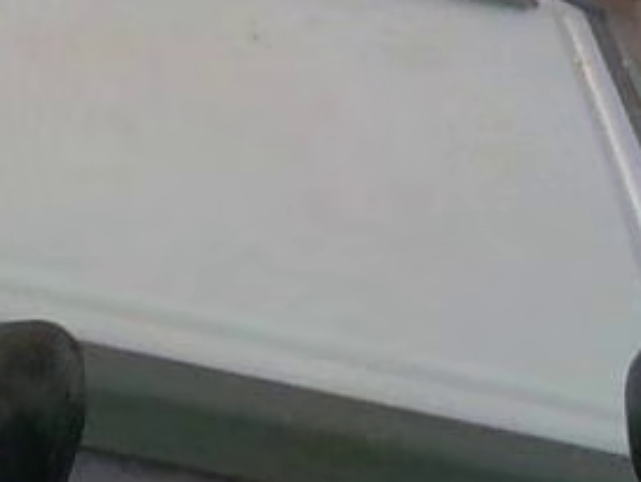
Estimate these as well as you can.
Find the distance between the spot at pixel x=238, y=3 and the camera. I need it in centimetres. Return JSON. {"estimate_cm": 31.1}
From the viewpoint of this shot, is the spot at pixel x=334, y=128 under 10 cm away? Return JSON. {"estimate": false}
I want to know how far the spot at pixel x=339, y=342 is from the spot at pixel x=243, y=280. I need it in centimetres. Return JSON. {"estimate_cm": 2.3}
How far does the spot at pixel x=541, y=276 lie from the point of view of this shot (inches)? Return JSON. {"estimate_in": 8.0}
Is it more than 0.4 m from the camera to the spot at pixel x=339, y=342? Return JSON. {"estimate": false}
